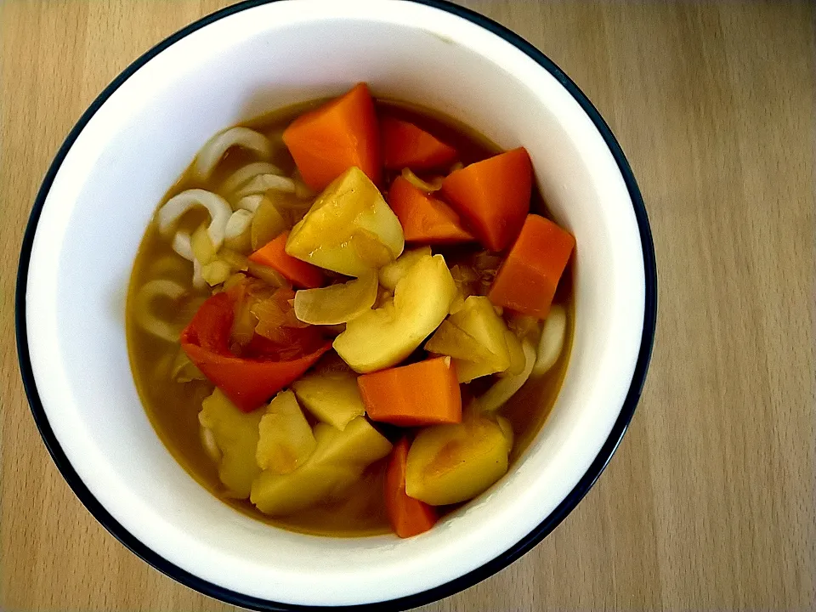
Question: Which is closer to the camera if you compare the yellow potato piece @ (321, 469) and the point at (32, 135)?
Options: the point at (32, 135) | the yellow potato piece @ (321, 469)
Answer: the yellow potato piece @ (321, 469)

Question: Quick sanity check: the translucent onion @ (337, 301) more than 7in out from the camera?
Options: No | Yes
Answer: Yes

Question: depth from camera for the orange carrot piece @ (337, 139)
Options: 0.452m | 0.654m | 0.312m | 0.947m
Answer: 0.312m

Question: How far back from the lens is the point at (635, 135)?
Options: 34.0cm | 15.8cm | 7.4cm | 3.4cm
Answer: 34.0cm

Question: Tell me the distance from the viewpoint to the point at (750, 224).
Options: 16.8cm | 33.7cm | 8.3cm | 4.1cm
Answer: 33.7cm

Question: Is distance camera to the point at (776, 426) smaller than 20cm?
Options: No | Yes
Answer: No

